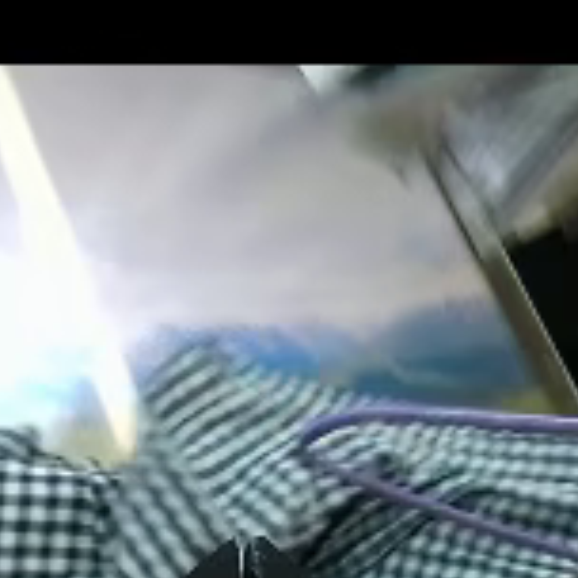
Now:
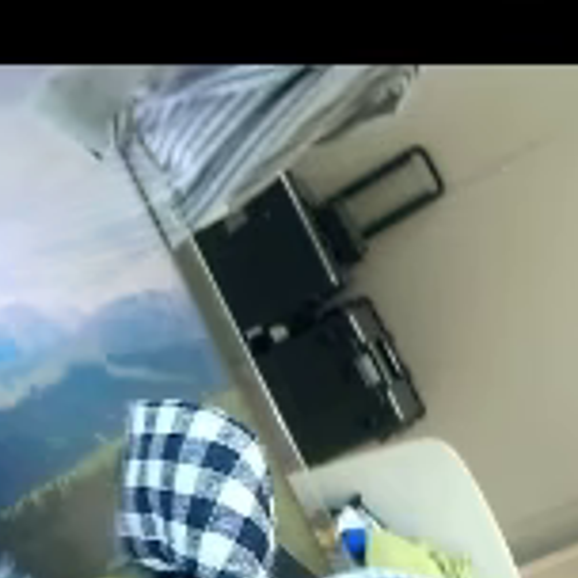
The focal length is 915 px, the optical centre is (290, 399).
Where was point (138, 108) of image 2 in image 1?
[446, 121]
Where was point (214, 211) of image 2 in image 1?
[527, 215]
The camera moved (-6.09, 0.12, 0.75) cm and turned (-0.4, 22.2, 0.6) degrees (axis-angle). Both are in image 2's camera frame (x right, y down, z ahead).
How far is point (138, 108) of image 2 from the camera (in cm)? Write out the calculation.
Same point in image 1: (446, 121)
Lens distortion: small
With the camera's turn undone = (446, 121) rotated by (0.4, -22.2, -0.6) degrees = (84, 111)
Parallax in x = 84 - 138 = -54 px
Pixels from centre = 84 - 290 = -206 px
Depth = (focal length * move right - pixels from centre * move ahead) / parallax = (915 * (-6.09) - (-206) * 0.75) / (-54) = (-5572.35 - (-154.5)) / (-54) = -5417.85 / (-54) = 100.3 cm
